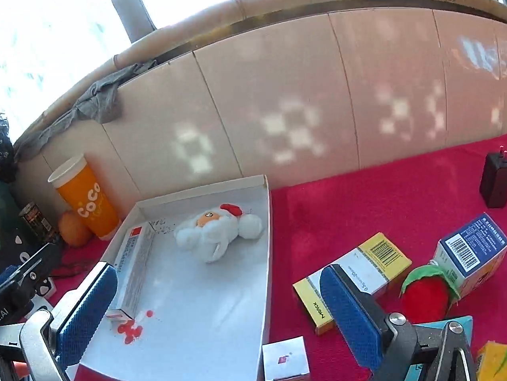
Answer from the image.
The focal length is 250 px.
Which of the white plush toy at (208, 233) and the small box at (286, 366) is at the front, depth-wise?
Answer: The closer one is the small box.
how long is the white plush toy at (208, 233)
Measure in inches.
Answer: About 4.1 inches, I think.
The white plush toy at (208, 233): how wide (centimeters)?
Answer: roughly 5.4 centimeters
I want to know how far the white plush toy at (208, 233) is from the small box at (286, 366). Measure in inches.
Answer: My estimate is 6.8 inches.
